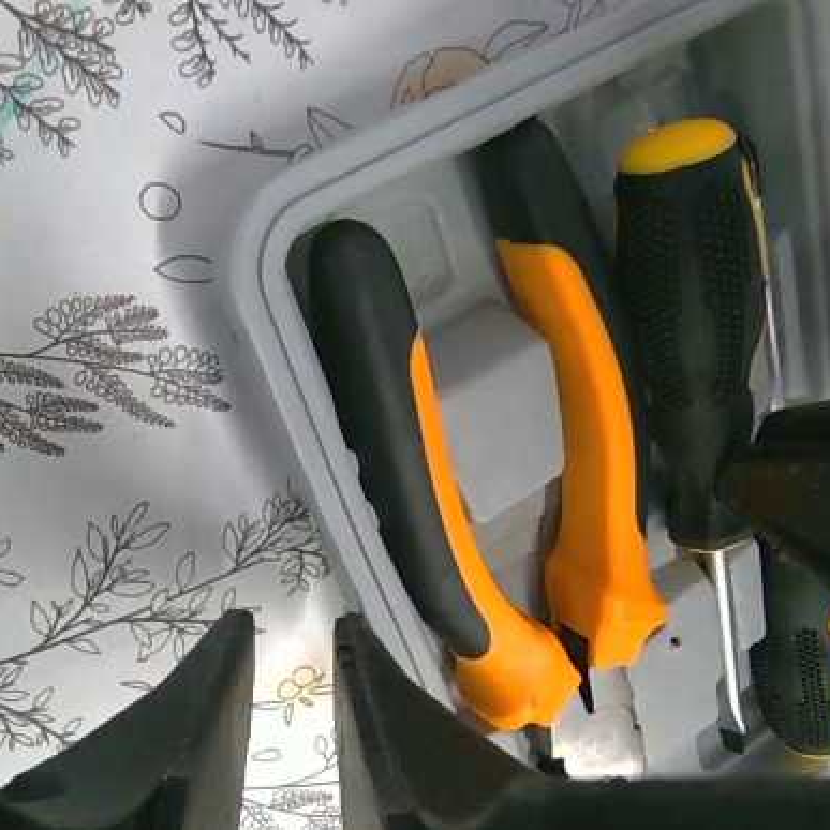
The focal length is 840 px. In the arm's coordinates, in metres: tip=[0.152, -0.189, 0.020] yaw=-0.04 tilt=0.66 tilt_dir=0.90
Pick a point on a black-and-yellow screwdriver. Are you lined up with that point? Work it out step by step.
Black-and-yellow screwdriver: pixel (687, 191)
Going straight down, the gripper lands at: (260, 601)
Offset right in the picture ≈ 0.063 m
Offset up in the picture ≈ 0.074 m
Picture right, in the arm's axes = (cos(yaw), sin(yaw)) = (cos(-0.04), sin(-0.04)) = (0.999, -0.040)
Picture up, in the arm's axes = (-sin(yaw), cos(yaw)) = (0.040, 0.999)
Move = offset right × picture right + offset up × picture up = 0.063 × (0.999, -0.040) + 0.074 × (0.040, 0.999) = (0.066, 0.071) m
Goal = tip + move = (0.152, -0.189) + (0.066, 0.071) = (0.218, -0.118) m
Length of the move = √(0.066² + 0.071²) = 0.097 m
Lined up (within 0.02 m)? 0.097 ≥ 0.02, so no
